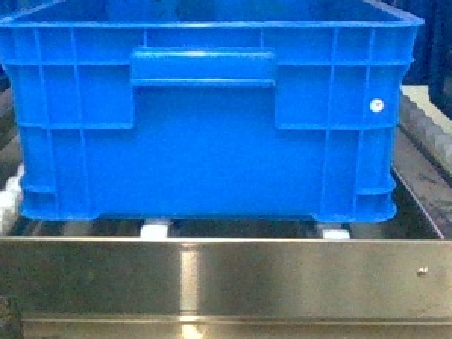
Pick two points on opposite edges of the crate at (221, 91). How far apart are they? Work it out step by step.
Actual size ≈ 29.4 cm
Edge pixels: (13, 89), (399, 93)
Size in pixels = √((399 − 13)² + (93 − 89)²) = 386 px
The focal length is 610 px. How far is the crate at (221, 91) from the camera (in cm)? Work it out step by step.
Depth = focal length × actual size ÷ size in pixels = 610 × 29.4 ÷ 386 = 46.5 cm
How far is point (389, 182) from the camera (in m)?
0.497
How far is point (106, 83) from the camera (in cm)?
46.0
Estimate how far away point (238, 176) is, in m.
0.495
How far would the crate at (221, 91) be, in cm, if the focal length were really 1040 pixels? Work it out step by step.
Depth = focal length × actual size ÷ size in pixels = 1040 × 29.4 ÷ 386 = 79.2 cm
